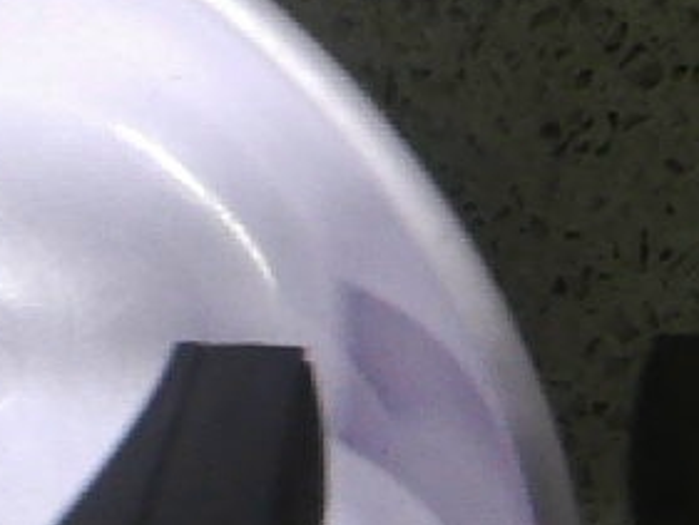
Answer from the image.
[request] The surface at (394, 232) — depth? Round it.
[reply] 12cm.
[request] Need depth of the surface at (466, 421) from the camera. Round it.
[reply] 12cm.
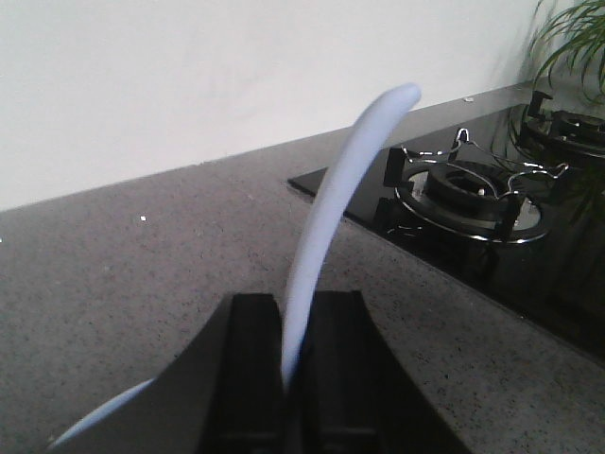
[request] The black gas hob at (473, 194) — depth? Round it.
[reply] 52cm.
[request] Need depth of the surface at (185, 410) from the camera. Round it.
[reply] 7cm.
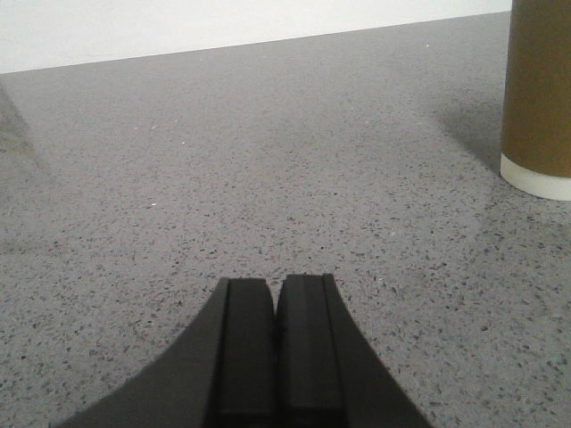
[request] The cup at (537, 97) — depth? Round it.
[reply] 24cm.
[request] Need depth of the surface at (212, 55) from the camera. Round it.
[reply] 61cm.
